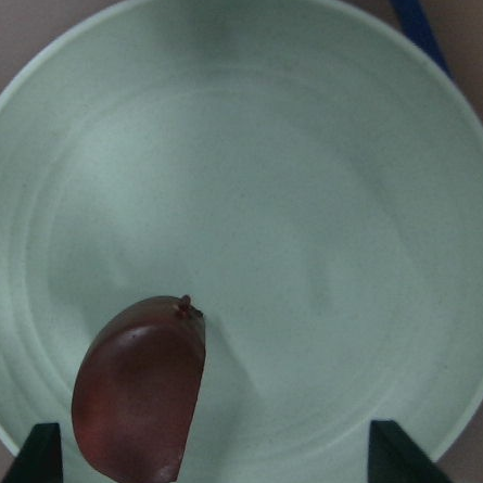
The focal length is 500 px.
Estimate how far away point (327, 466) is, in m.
0.195
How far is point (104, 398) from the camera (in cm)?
16.1
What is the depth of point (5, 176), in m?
0.180
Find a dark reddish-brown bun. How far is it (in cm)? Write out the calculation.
Location: (140, 393)
Edge pixels: (77, 373), (196, 403)
Size in the image = √((196 - 77)² + (403 - 373)²) = 123 px
Actual size ≈ 4.0 cm
Distance from the camera = focal length × actual size / size in the image = 500 × 4.0 / 123 = 16.3 cm
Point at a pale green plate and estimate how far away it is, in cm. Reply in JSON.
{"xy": [257, 186], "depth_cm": 19.2}
